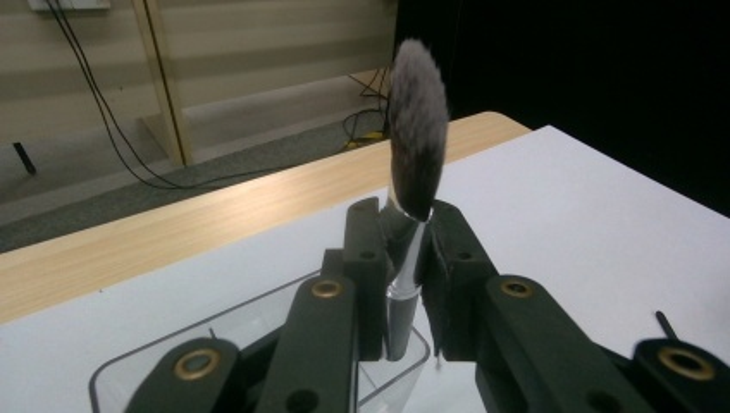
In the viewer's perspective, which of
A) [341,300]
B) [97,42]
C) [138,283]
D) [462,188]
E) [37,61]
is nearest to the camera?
[341,300]

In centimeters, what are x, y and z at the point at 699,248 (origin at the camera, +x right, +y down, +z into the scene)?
(35.4, 4.4, 39.2)

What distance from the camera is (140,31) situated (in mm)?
1093

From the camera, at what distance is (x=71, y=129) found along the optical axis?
3.628ft

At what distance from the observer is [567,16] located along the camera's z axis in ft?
3.270

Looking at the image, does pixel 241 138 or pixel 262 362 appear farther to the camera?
pixel 241 138

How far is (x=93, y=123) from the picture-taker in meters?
1.132

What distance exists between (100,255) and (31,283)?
1.90 inches

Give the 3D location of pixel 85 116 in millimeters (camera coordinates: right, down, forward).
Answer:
(-838, -271, 1107)

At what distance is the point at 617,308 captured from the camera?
0.319 metres

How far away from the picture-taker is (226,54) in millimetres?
1295

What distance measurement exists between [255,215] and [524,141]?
14.92 inches

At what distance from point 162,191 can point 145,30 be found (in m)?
0.544

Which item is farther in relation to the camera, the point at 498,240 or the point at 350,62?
the point at 350,62

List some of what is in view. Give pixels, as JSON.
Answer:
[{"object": "fluffy brush", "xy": [417, 147]}]

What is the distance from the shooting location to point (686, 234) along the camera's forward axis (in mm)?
408

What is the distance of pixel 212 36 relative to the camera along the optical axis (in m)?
1.234

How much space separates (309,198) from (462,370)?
0.236 m
